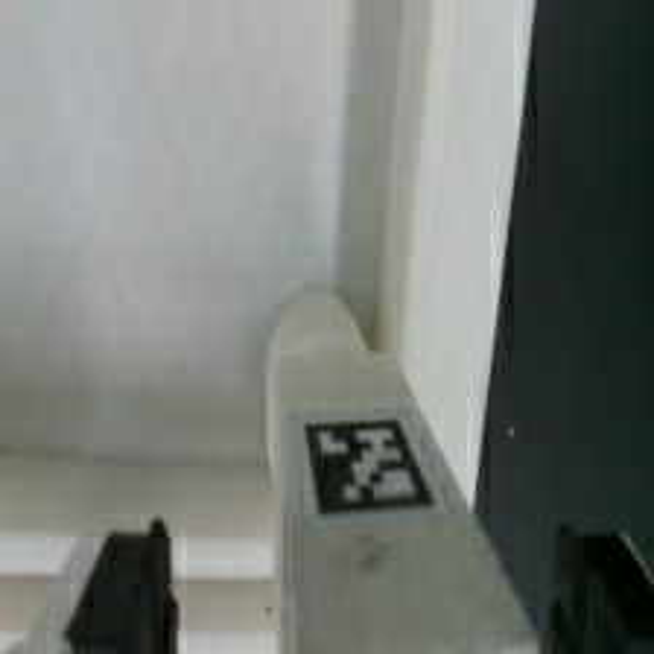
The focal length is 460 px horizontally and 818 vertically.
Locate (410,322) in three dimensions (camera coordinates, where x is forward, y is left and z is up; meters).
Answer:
(0.125, -0.021, 0.000)

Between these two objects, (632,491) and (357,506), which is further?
(632,491)

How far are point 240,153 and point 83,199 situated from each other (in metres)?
0.04

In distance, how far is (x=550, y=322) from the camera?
0.544ft

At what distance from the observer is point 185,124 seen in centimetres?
13.3

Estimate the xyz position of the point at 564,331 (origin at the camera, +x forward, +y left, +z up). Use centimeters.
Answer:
(16.8, -8.4, -0.2)

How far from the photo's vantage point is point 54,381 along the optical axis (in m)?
0.14

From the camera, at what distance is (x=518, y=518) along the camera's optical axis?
0.18 m

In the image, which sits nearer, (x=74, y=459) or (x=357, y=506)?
(x=357, y=506)

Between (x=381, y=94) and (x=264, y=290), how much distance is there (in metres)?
0.05

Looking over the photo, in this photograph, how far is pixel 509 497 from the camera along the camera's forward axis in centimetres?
17.5

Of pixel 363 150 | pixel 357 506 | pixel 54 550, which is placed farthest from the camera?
pixel 363 150

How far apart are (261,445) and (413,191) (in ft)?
0.22

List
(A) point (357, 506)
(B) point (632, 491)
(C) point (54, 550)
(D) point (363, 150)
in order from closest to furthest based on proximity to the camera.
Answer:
1. (A) point (357, 506)
2. (C) point (54, 550)
3. (D) point (363, 150)
4. (B) point (632, 491)

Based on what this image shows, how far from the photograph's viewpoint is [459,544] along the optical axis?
0.07 meters

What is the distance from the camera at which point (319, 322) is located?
0.13 m

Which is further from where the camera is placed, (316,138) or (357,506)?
(316,138)

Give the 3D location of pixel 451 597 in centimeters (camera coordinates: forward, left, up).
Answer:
(6.4, -1.6, -2.1)

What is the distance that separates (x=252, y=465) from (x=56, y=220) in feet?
0.23

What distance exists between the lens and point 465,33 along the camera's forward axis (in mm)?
116

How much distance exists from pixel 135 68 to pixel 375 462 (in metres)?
0.09

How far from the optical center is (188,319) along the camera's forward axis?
142mm

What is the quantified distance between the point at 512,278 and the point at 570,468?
0.05 metres
